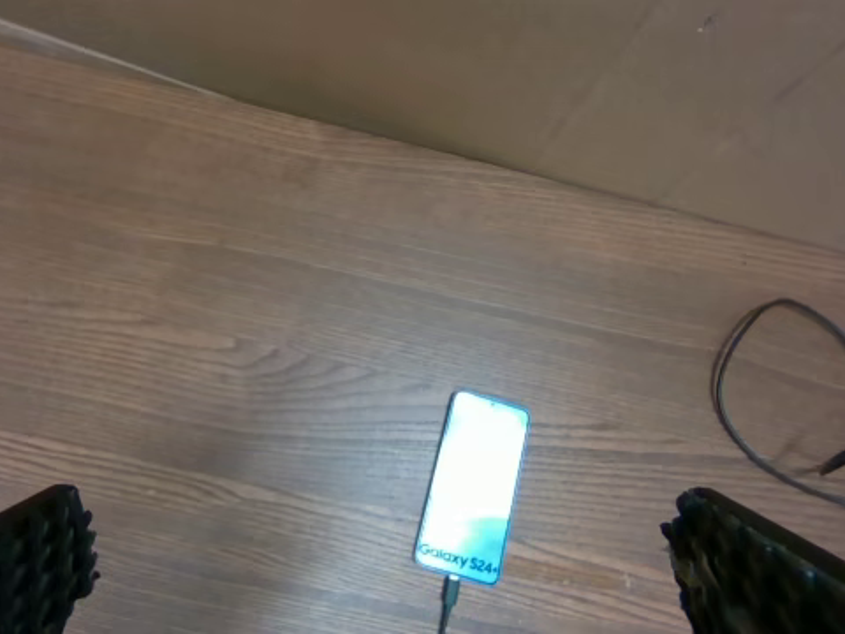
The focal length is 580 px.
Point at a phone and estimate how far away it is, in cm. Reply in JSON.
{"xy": [469, 501], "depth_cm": 50.5}
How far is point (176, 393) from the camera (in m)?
0.507
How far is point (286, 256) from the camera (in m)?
0.561
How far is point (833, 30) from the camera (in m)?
0.408
